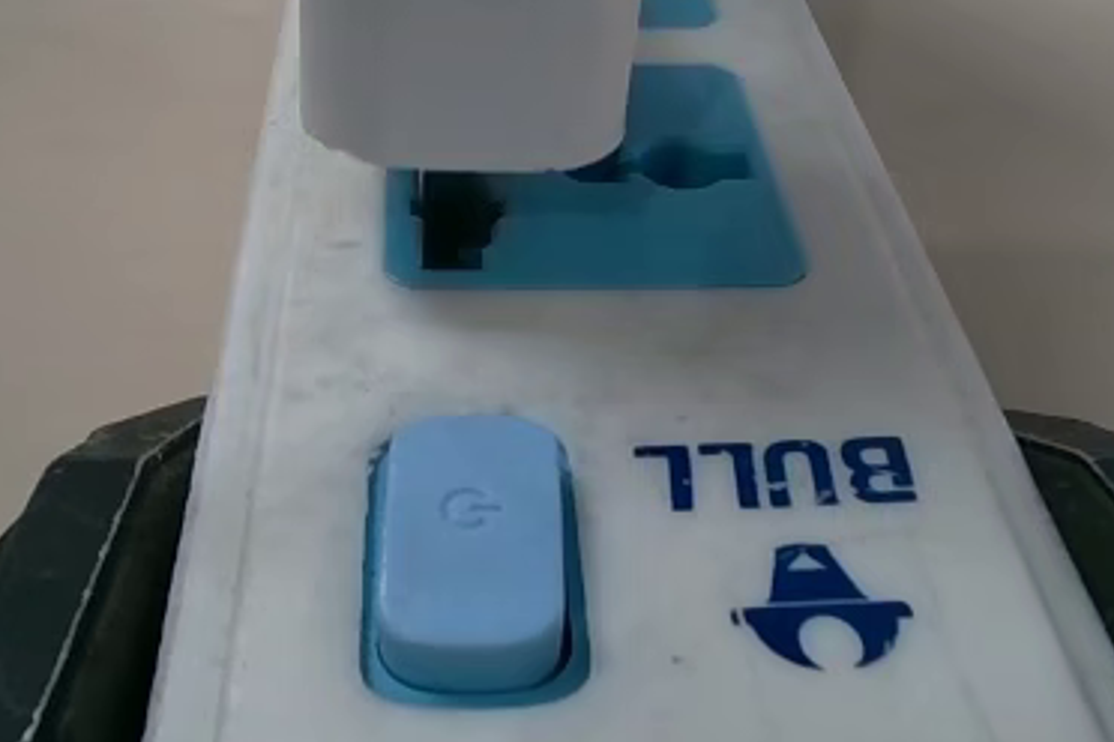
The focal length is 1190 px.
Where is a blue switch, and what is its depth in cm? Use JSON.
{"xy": [471, 555], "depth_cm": 6.4}
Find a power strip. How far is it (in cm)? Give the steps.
Pixel: (567, 504)
Edge pixels: (149, 712), (958, 327)
Span in the image = √((958 - 149)² + (712 - 327)²) = 896 px
Actual span ≈ 5.6 cm
Distance = focal length · actual span / span in the image = 1190 · 5.6 / 896 = 7.4 cm
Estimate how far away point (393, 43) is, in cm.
7.4
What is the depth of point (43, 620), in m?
0.064
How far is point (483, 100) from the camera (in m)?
0.076
